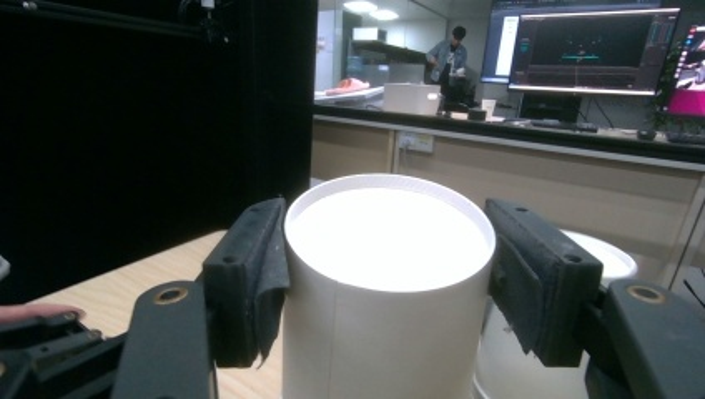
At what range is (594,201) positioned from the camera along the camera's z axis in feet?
4.630

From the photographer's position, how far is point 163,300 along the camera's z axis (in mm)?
65

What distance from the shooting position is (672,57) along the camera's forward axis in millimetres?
1461

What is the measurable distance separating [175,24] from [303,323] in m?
1.664

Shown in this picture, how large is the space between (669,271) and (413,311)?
5.742ft

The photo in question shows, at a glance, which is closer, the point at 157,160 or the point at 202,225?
the point at 157,160

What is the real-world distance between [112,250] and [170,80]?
729mm

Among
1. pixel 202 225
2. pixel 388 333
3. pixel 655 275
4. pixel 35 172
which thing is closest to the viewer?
pixel 388 333

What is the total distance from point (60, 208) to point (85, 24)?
651 mm

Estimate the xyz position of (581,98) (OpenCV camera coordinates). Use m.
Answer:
(1.119, -0.497, 1.743)

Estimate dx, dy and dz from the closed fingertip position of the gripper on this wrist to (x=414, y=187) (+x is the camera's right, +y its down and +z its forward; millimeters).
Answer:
(12, -13, 5)

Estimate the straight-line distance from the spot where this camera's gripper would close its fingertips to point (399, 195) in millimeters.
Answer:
12

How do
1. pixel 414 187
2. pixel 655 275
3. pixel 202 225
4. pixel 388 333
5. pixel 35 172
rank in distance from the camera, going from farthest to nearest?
pixel 202 225
pixel 655 275
pixel 35 172
pixel 414 187
pixel 388 333

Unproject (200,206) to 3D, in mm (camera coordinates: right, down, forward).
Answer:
(-708, 28, 1692)

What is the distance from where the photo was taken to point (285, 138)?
1522 millimetres

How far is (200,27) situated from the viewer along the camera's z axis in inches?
57.55

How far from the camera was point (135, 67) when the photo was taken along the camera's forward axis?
137.1 cm

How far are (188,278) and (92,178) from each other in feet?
3.747

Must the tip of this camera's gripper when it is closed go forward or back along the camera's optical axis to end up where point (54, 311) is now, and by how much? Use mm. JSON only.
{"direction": "forward", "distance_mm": 118}

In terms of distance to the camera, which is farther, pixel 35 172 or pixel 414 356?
pixel 35 172

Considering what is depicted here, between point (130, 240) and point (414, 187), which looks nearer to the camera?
point (414, 187)

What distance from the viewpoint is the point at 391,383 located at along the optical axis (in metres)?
0.079

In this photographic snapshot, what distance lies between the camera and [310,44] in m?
1.361

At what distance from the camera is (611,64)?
1579 mm

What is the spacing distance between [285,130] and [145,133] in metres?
0.559

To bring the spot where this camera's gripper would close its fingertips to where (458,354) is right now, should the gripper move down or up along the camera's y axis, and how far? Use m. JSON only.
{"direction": "down", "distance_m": 0.027}

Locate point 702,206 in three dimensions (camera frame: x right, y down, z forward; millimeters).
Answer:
(1213, 20, 1239)
